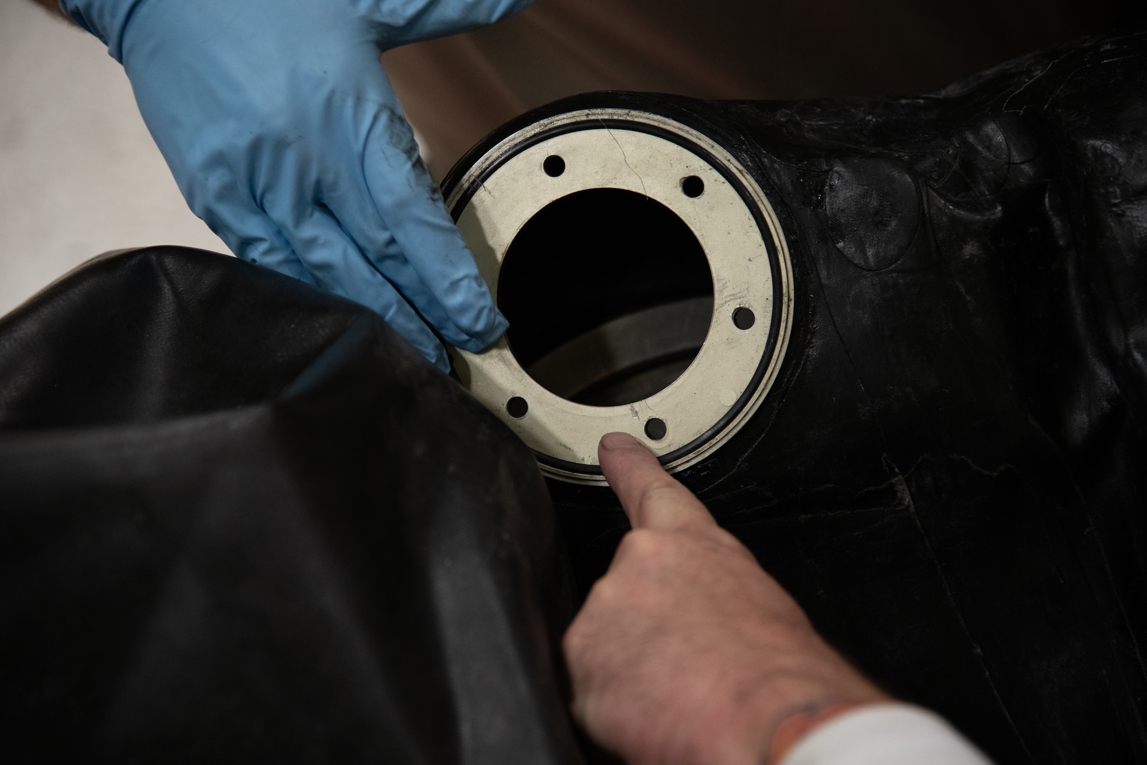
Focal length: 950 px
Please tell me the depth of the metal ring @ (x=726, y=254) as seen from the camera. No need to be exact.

49 cm or so.

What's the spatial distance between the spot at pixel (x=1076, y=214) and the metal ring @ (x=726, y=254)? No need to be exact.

Roughly 17 cm in a straight line.

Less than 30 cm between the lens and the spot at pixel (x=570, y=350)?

No

